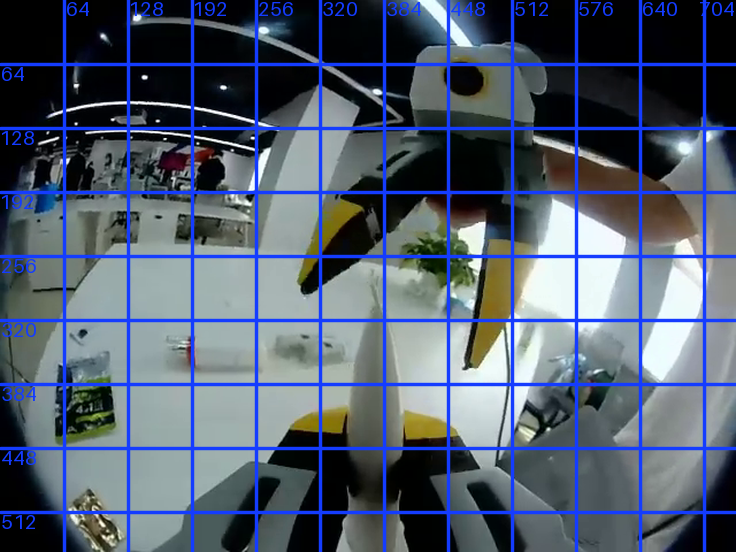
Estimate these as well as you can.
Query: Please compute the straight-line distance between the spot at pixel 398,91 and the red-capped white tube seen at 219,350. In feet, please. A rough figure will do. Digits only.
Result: 10
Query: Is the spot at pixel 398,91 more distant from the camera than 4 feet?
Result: Yes
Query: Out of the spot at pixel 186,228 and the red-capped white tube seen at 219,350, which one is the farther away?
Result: spot at pixel 186,228
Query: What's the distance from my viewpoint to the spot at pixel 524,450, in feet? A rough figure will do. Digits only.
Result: 1
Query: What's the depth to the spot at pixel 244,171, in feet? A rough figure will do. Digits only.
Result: 14
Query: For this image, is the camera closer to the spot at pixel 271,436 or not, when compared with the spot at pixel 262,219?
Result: Yes
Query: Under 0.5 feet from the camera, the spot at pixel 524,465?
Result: No
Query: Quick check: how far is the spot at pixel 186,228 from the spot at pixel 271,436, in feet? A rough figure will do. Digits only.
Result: 10
